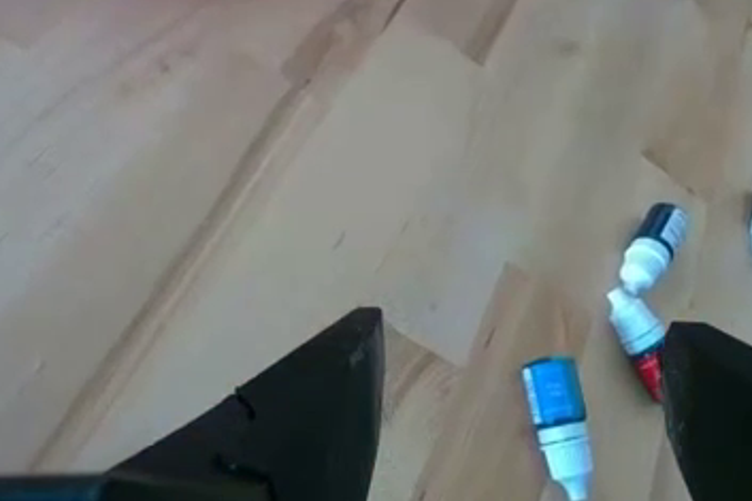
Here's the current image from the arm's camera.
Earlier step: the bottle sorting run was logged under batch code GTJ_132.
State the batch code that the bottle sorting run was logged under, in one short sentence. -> The batch code was GTJ_132.
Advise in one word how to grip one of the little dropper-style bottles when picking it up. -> Gently
Shift needed to aim at the loose bottles at (557, 408), excluding any forward motion? I need it in cm. -> 2.1 to the right and 8.5 down
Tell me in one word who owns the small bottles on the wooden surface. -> Unknown
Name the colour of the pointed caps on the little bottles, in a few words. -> White
Project the fingertip-to-loose bottles at (557, 408) vector onto the approach axis: how long is it? I need it in cm. -> 10.4
